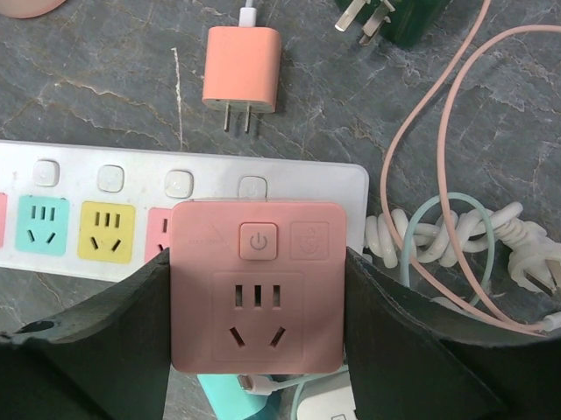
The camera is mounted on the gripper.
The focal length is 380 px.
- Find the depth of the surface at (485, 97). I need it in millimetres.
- 224 mm from the camera.
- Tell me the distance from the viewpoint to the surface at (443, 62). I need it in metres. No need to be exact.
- 0.23 m or so.
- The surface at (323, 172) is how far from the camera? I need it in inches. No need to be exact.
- Maybe 8 in.
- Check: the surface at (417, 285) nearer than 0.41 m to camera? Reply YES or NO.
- YES
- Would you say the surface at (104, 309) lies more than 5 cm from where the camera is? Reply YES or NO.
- YES
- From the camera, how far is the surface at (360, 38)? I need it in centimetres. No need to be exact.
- Looks like 23 cm.
